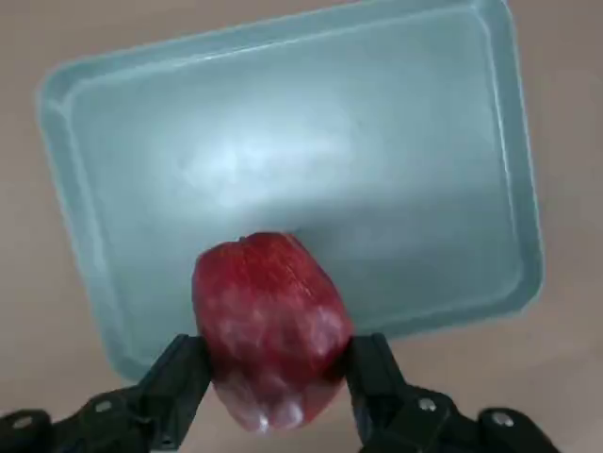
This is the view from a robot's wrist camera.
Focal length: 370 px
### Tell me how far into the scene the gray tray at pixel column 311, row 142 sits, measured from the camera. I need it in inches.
I'd say 10.9 inches.

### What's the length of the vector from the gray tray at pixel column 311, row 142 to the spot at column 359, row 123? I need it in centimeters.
It's about 3.9 centimeters.

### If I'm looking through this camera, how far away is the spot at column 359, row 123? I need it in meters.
Approximately 0.277 meters.

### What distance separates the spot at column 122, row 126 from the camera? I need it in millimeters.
Estimated at 273 millimeters.

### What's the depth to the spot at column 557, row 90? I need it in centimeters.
It's 27.9 centimeters away.

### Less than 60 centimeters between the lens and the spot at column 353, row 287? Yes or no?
yes

